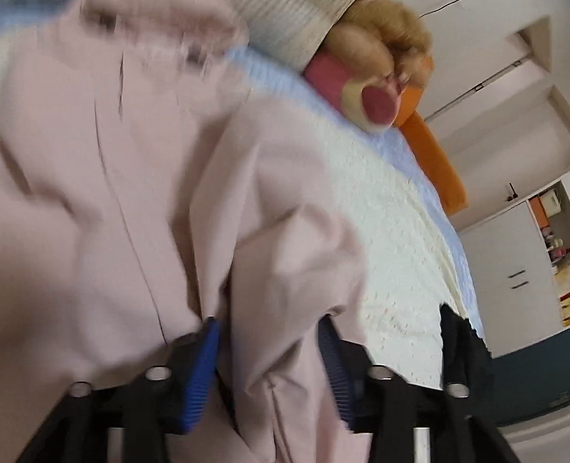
Of the point at (438, 270) and the point at (68, 326), the one sitting further away is the point at (438, 270).
The range from the camera to the point at (125, 122) is 15.9 cm.
The z-distance from the camera to the point at (171, 300) is 13.1 cm.
